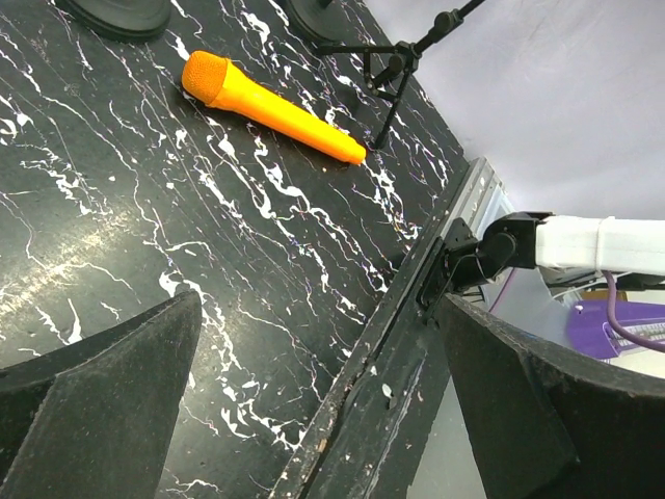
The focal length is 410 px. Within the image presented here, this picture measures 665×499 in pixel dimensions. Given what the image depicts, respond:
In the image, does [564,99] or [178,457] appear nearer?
[178,457]

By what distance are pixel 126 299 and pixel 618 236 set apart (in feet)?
1.600

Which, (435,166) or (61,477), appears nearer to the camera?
(61,477)

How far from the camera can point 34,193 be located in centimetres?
30.2

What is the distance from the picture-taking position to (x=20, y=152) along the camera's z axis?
30.3cm

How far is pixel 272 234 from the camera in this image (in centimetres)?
43.0

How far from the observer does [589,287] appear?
86.5 cm

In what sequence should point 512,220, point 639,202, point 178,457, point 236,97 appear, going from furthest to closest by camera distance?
point 639,202
point 512,220
point 236,97
point 178,457

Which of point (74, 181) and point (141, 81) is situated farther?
point (141, 81)

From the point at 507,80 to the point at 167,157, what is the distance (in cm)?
57.2

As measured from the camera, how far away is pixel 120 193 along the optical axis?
34.2 cm

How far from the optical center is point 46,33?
0.338 metres

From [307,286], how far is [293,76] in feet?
0.890

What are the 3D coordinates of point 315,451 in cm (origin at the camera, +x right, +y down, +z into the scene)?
(-0.9, 19.7, 40.1)

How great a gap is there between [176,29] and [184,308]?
399 mm

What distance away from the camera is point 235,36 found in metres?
0.471

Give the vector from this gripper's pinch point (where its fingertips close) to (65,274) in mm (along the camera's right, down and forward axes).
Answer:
(-192, -2, 152)

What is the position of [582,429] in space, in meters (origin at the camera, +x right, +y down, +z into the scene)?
(0.044, 0.030, 0.068)

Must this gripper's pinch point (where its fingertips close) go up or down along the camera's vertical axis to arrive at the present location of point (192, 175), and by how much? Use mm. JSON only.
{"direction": "up", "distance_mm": 93}

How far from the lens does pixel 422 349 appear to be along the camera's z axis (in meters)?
0.532

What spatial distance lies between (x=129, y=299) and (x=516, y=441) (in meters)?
0.308

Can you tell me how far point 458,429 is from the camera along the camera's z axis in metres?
0.532

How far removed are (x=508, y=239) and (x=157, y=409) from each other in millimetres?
483

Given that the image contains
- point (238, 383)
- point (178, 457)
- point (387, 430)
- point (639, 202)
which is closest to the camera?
point (178, 457)

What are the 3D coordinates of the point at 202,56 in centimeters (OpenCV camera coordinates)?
(-11.6, -18.5, 38.1)

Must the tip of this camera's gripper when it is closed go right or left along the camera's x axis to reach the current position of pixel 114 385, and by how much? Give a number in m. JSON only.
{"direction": "left", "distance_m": 0.044}

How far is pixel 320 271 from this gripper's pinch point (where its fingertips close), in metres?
0.308
